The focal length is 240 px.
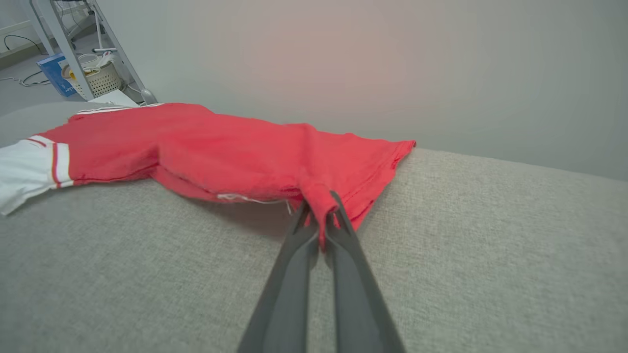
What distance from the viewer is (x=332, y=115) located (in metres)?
0.439

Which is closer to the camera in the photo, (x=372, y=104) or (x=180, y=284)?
(x=180, y=284)

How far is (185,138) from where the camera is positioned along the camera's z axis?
201 mm

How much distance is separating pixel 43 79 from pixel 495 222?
2.349 m

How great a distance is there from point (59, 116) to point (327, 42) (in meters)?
0.412

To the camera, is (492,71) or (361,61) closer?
(492,71)

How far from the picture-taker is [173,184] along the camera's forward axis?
0.635 ft

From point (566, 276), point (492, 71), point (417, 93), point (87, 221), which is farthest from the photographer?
point (417, 93)

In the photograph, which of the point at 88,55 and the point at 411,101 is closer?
the point at 411,101

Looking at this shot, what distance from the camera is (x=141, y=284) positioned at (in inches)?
5.56

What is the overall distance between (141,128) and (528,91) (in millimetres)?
443

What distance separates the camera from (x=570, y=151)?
313 millimetres

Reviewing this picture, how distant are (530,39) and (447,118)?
12.8 centimetres

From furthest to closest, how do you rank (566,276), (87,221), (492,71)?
(492,71) → (87,221) → (566,276)

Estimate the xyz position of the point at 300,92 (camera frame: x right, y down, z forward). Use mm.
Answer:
(-21, -150, 434)

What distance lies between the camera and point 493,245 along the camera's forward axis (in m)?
0.151

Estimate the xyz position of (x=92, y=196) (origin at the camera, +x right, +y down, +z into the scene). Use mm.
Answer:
(-185, 17, 198)

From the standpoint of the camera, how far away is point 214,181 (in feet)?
0.558

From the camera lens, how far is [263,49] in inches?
15.98

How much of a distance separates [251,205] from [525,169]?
0.228 meters

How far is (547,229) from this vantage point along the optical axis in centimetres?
15.7

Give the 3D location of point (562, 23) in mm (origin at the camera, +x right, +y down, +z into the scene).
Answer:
(261, -159, 234)

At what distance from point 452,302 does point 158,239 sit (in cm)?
18.6
